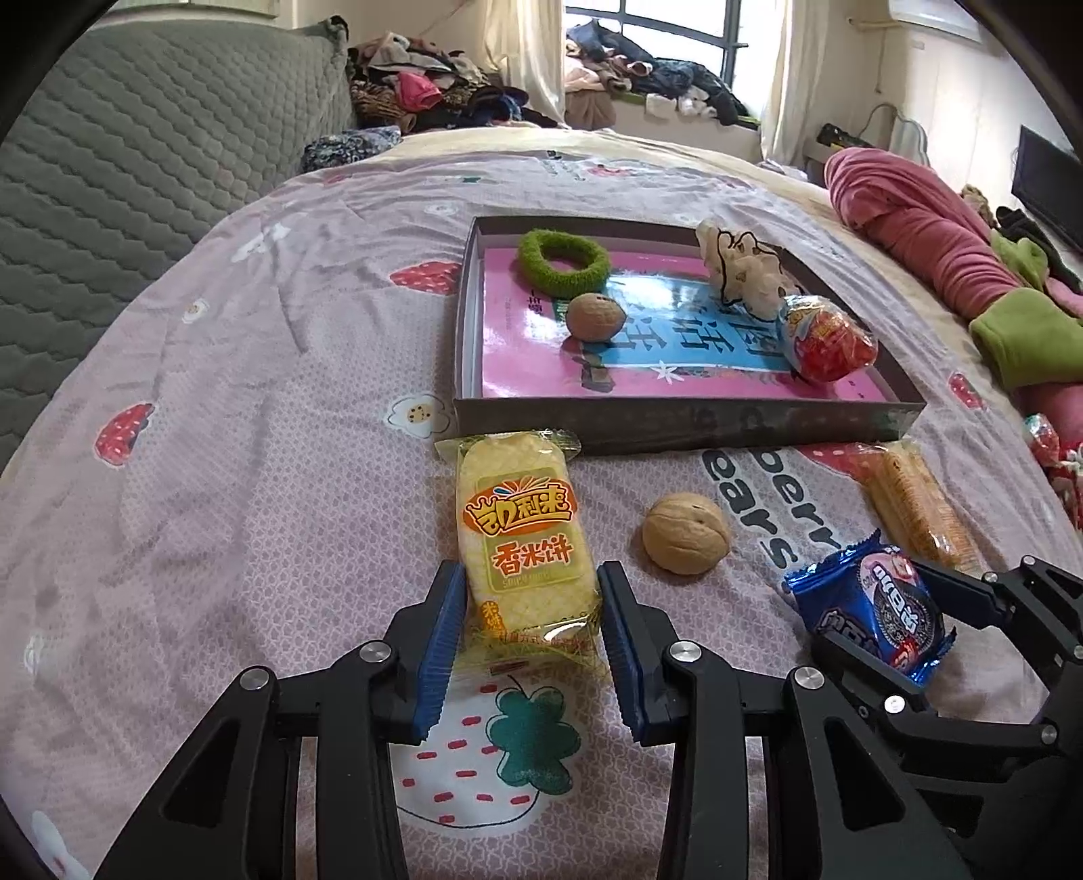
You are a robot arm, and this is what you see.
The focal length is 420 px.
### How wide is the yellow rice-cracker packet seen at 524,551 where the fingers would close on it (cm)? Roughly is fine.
I'd put it at 4 centimetres.

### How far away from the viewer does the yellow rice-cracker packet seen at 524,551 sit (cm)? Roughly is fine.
The depth is 12 centimetres.

